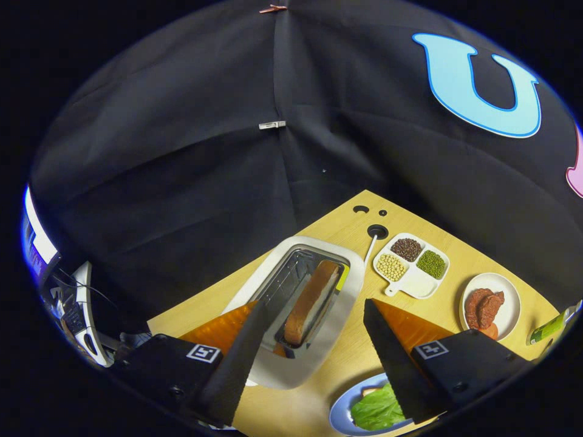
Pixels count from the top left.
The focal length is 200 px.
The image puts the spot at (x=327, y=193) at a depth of 84.1 centimeters.
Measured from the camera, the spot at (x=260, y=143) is 71.4 centimeters away.
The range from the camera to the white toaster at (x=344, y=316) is 16.9 centimeters.
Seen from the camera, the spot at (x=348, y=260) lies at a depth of 22.3 centimeters.
